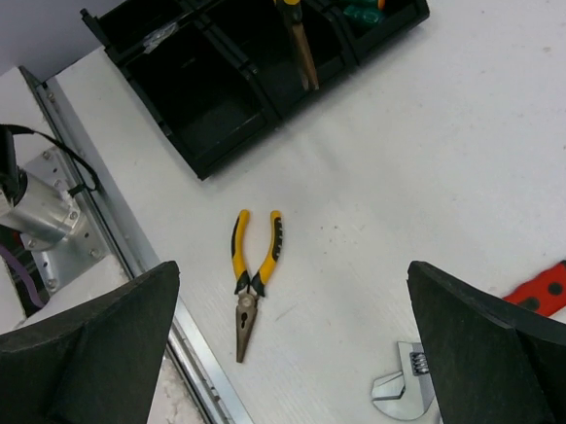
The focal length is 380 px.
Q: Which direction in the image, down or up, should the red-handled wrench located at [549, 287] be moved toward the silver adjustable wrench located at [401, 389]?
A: Down
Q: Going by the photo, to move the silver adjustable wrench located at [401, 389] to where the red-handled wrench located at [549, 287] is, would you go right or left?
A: Right
